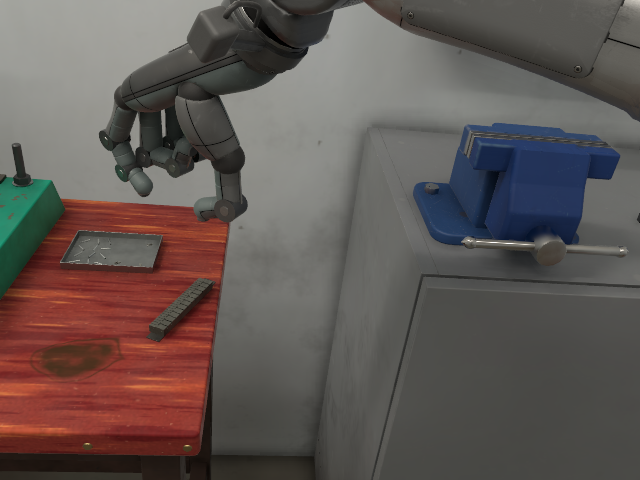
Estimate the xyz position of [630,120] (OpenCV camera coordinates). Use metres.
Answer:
(0.503, -0.194, 0.929)

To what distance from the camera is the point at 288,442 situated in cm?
129.0

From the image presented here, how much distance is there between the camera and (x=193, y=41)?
30.8cm

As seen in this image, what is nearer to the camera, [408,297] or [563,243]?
[563,243]

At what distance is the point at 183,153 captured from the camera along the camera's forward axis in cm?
46.9

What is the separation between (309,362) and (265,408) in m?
0.16

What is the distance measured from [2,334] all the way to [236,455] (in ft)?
2.83

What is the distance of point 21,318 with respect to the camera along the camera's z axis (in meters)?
0.56

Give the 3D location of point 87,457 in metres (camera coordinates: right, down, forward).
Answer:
(-0.208, 0.195, 0.514)

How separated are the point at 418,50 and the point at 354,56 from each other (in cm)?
9.5

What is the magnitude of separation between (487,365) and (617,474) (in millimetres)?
283

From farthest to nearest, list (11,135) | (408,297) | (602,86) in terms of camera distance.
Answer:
1. (11,135)
2. (408,297)
3. (602,86)

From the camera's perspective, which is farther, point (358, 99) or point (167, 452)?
point (358, 99)

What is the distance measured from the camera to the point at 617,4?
0.891ft

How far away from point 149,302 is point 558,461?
1.725ft

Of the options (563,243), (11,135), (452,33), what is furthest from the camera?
(11,135)

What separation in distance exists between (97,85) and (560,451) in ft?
2.62

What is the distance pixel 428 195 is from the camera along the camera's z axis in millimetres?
684

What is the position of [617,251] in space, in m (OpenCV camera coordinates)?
(0.283, 0.011, 0.546)

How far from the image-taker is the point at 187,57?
0.40 m

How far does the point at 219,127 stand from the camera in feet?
1.38

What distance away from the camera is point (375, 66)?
2.810ft

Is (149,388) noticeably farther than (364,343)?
No
